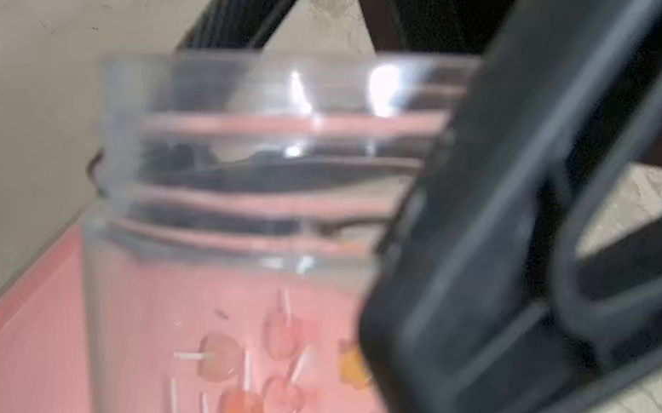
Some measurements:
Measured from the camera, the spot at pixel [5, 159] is 36 centimeters away.
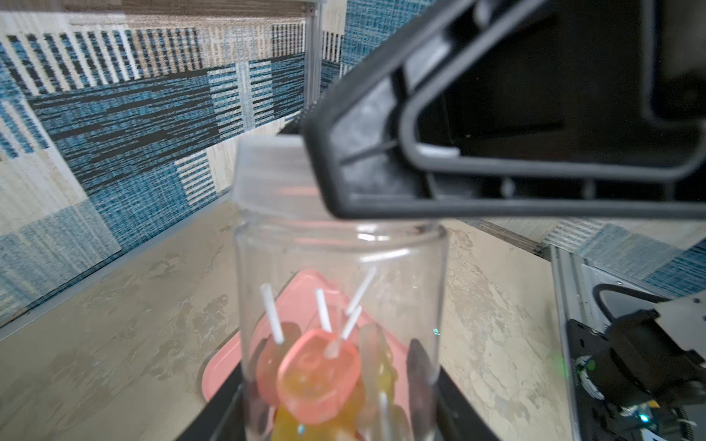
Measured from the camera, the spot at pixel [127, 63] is 37 centimeters away.
